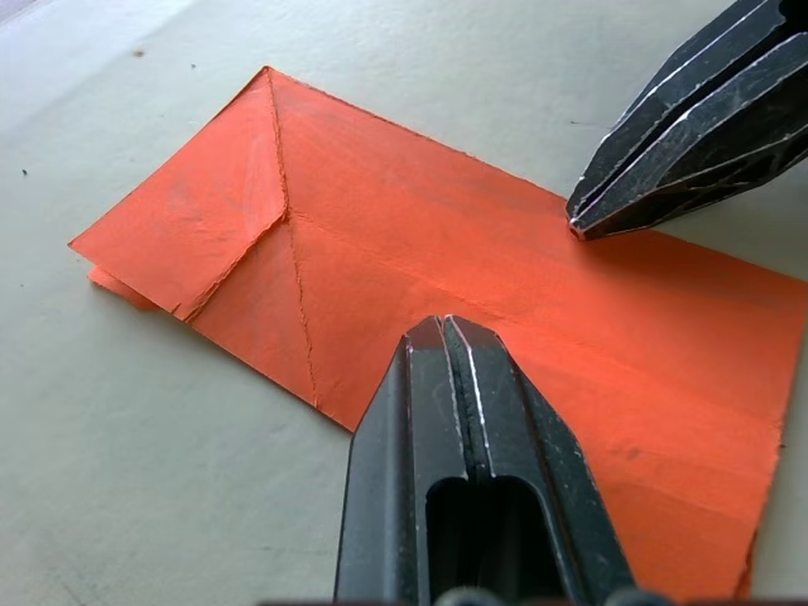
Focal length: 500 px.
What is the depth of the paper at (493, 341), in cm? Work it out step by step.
Physical span ~ 14.7 cm
Opposite edges: (129, 195), (777, 455)
Span in pixels = sqrt((777 - 129)**2 + (455 - 195)**2) = 698 px
Distance = focal length * physical span / span in pixels = 500 * 14.7 / 698 = 10.5 cm
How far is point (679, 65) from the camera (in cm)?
10.1
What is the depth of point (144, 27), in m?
0.157
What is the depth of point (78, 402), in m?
0.098
